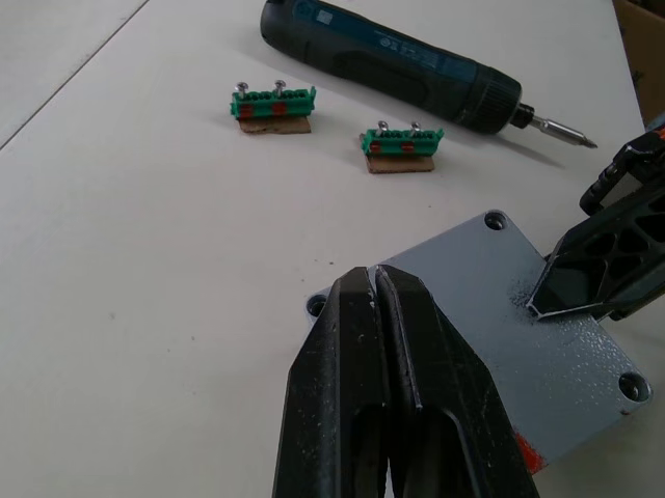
Determine whether pixel x=3, y=48 is located at a distance greater than 10 cm from the camera. Yes.
camera to pixel x=176, y=155 distance pls I'd say 21.5 cm.
How far is pixel x=42, y=473 from me, looking through this camera? The depth is 13.6 cm.
Measured from the camera, is pixel x=267, y=201 farther than pixel x=179, y=331? Yes.
camera to pixel x=168, y=239 distance pls Close to 19.0 cm.
Length of the straight line joining pixel x=168, y=239 and pixel x=42, y=473? Close to 9.9 cm.
how far away is pixel x=288, y=211 from the camera in this shot About 21.4 cm.
Calculate the distance from pixel x=176, y=155 to pixel x=267, y=201. Somewhere around 5.5 cm.
